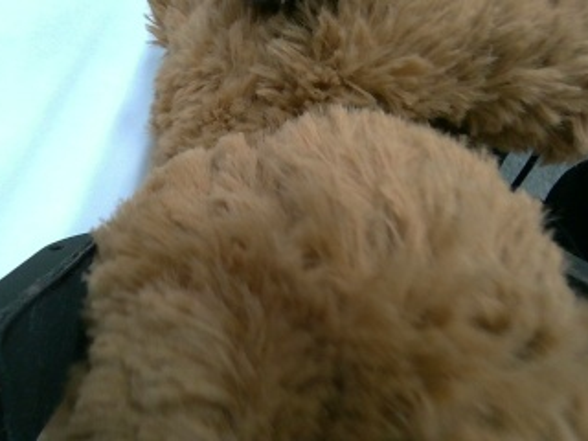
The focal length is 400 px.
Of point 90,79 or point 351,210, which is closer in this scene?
point 351,210

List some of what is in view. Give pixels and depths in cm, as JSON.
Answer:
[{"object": "brown fur", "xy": [348, 276], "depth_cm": 6.3}]

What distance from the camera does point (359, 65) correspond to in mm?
107

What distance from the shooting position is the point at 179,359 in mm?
61

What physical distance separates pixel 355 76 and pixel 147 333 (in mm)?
82

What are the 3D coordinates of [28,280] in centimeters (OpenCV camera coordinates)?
(-4.8, 1.1, 6.8)

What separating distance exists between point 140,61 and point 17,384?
8.71 inches

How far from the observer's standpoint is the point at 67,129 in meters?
0.20

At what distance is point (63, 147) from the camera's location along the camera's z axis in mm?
198

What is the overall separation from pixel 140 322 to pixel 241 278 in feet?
0.06

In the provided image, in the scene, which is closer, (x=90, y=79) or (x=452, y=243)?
(x=452, y=243)

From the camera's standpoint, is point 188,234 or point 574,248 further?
point 574,248

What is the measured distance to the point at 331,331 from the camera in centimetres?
6.0

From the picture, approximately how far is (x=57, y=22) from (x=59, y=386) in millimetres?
254

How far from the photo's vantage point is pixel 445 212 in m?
0.07

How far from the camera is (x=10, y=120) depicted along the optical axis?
0.20 m

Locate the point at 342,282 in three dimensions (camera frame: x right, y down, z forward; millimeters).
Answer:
(7, 10, 63)

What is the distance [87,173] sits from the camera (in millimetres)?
194
